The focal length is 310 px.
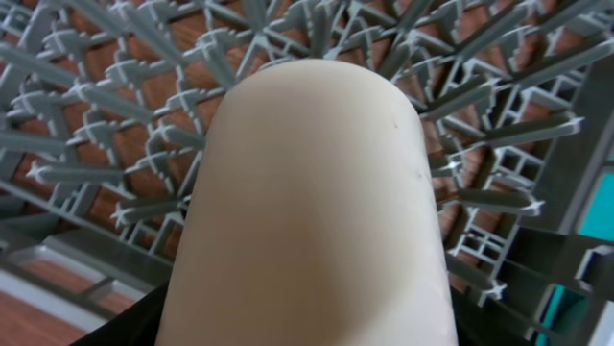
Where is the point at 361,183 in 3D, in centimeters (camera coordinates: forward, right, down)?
(7.0, 1.2, 0.2)

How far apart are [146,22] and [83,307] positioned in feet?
0.547

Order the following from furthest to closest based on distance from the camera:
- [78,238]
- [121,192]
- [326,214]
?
[121,192] > [78,238] > [326,214]

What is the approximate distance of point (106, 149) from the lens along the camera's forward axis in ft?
0.786

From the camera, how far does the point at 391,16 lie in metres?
0.255

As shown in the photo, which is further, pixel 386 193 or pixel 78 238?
pixel 78 238

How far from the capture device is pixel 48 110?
236mm

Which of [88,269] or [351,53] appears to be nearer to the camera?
[88,269]

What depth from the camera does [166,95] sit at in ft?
0.856

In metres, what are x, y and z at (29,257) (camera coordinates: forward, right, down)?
(0.188, -0.170, 0.051)

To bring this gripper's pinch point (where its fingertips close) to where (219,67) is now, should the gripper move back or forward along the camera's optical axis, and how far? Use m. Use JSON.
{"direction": "forward", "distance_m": 0.103}

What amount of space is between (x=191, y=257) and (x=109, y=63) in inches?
9.99

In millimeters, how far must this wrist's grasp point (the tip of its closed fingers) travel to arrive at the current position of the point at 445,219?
206

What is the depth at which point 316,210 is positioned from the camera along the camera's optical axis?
65 mm

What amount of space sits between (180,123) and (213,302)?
0.230 m

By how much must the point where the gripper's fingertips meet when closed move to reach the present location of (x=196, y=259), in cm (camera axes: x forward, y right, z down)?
(-2.6, -2.4, -1.5)

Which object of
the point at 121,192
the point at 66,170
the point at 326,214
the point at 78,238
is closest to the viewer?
the point at 326,214

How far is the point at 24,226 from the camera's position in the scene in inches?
8.47

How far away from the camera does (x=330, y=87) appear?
81 millimetres

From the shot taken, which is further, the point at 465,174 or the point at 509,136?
the point at 465,174

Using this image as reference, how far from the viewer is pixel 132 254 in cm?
23.4

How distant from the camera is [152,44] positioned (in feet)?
0.686

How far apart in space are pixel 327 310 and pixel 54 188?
0.945 feet

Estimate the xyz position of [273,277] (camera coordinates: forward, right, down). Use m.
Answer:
(0.061, -0.007, 0.020)

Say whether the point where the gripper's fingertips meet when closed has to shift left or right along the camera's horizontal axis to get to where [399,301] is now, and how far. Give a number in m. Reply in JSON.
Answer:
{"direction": "right", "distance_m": 0.019}

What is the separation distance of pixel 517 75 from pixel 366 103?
0.784ft

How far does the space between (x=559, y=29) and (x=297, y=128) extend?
0.977 ft
